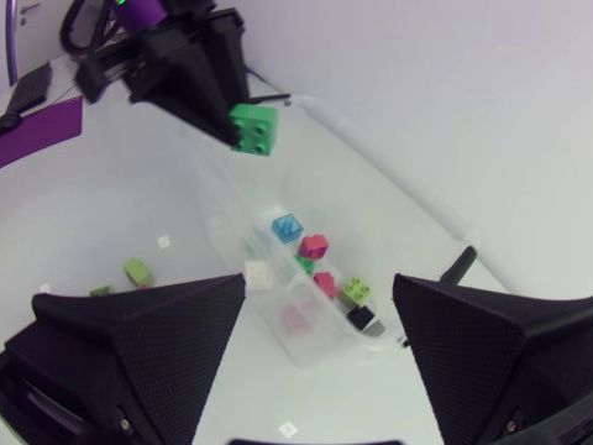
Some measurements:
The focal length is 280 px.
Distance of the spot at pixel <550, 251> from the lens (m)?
0.357 m
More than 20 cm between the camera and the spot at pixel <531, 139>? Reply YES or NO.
YES
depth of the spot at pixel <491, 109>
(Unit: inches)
14.9 in
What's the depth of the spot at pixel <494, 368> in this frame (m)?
0.043 m
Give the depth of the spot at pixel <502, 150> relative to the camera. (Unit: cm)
38.8 cm
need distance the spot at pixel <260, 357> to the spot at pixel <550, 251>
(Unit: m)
0.516 m
